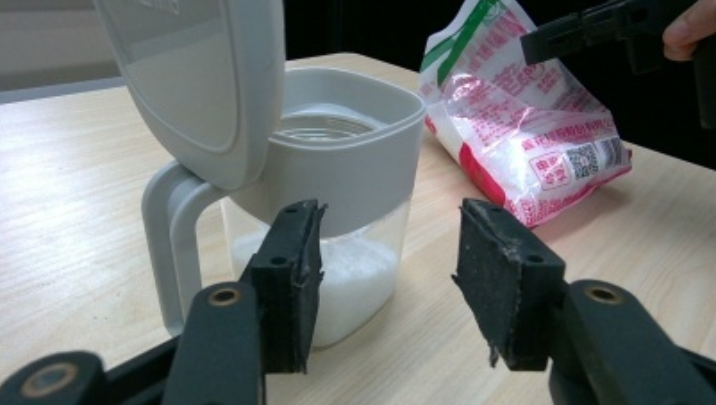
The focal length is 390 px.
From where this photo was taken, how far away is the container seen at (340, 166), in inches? ~4.9 in
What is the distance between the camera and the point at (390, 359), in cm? ~17.6 cm
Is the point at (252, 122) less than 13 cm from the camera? Yes
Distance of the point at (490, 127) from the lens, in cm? ~29.8 cm
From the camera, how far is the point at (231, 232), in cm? ~16.8 cm
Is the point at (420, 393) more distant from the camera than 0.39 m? No
